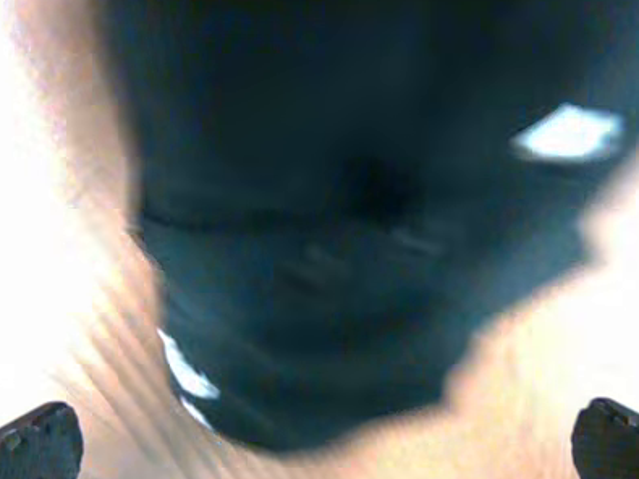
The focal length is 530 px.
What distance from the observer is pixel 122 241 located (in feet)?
0.56

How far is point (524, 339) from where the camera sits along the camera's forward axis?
321 millimetres

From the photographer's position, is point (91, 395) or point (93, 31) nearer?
point (93, 31)

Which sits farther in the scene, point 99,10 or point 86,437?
point 86,437

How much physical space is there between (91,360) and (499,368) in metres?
0.24

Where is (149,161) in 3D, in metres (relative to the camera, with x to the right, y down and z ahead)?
(-0.051, -0.024, 0.160)

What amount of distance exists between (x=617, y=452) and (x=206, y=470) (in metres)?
0.20

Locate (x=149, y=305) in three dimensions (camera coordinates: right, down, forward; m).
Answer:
(-0.060, 0.023, 0.187)

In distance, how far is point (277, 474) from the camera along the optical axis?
0.865ft

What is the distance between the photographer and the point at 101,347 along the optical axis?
185 mm

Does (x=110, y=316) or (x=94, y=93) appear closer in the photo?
(x=94, y=93)

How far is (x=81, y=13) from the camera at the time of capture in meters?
0.14

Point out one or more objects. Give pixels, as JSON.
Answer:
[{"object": "black T-shirt", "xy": [342, 227]}]

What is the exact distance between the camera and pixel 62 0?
0.14 m

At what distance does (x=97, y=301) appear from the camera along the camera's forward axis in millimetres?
177

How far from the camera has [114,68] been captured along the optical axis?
0.486 feet

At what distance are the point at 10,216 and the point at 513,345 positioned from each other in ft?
0.90

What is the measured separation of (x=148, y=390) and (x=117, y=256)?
6.1cm
